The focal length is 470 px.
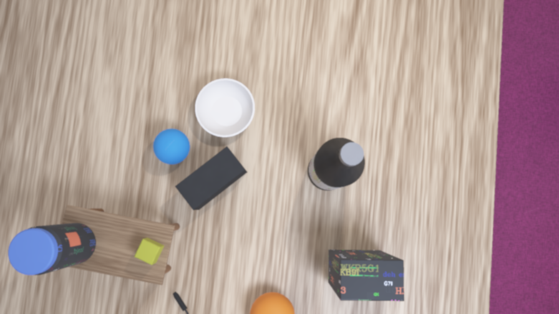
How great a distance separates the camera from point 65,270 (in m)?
0.887

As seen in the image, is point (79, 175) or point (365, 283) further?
point (79, 175)

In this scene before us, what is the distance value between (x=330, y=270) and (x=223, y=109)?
0.363 meters

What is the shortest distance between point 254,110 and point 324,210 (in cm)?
23.1

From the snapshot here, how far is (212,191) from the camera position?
32.94 inches

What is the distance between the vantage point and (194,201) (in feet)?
2.738

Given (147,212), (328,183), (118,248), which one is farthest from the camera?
(147,212)

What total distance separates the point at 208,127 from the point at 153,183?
0.499ft

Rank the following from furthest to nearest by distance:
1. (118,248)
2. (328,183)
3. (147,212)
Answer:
(147,212)
(118,248)
(328,183)

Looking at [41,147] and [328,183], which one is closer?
[328,183]

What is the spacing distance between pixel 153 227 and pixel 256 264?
214mm

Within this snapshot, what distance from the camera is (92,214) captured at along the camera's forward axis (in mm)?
787

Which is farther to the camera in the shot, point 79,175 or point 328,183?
point 79,175

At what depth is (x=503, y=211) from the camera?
1829 millimetres

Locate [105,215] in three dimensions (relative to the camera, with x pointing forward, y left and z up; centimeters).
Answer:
(78.7, 29.0, -9.8)

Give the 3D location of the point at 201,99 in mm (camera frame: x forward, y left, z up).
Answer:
(896, 148, 109)

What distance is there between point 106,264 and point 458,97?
714mm

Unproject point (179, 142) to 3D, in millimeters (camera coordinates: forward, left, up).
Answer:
(853, 180, 25)

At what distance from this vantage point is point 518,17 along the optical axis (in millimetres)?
1910

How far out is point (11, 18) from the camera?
937mm

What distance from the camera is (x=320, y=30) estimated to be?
0.939 metres

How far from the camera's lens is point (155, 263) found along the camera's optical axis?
779 mm

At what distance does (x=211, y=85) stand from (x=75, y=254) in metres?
0.382
